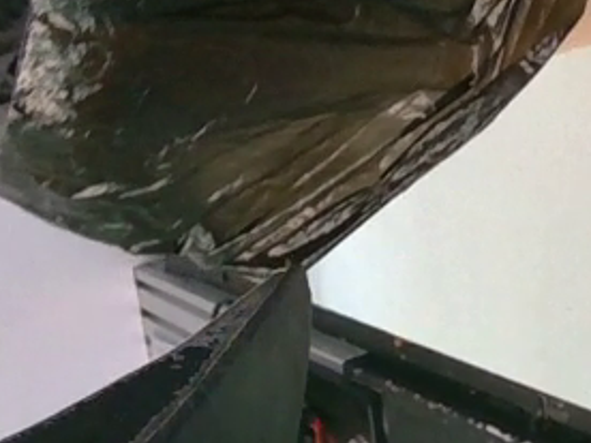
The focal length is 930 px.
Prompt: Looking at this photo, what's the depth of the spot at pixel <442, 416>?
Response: 21.2 inches

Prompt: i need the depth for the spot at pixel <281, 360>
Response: 5.1 inches

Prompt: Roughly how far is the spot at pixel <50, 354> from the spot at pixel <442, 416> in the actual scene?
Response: 19.2 inches

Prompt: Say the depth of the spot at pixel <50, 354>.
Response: 36.1 inches

